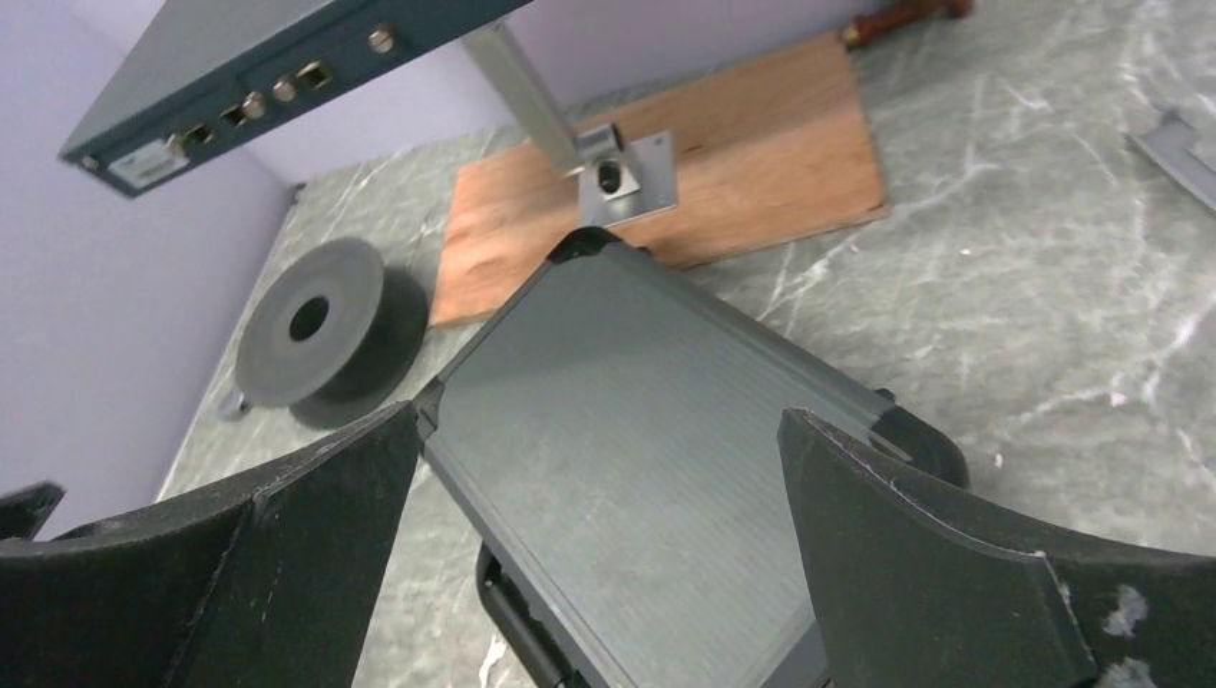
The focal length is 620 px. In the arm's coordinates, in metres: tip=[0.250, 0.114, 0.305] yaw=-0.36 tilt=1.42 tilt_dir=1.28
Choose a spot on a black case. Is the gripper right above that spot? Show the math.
Black case: pixel (614, 393)
Going straight down, the gripper lands at: (820, 596)
Offset right in the image ≈ -0.091 m
Offset up in the image ≈ 0.111 m
Image right, in the arm's axes = (cos(yaw), sin(yaw)) = (cos(-0.36), sin(-0.36)) = (0.936, -0.352)
Image up, in the arm's axes = (-sin(yaw), cos(yaw)) = (0.352, 0.936)
Move = offset right × image right + offset up × image up = -0.091 × (0.936, -0.352) + 0.111 × (0.352, 0.936) = (-0.046, 0.136) m
Target = tip + move = (0.250, 0.114) + (-0.046, 0.136) = (0.204, 0.250) m
Length of the move = √((-0.046)² + 0.136²) = 0.144 m
Lined up (within 0.02 m)? 0.144 ≥ 0.02, so no
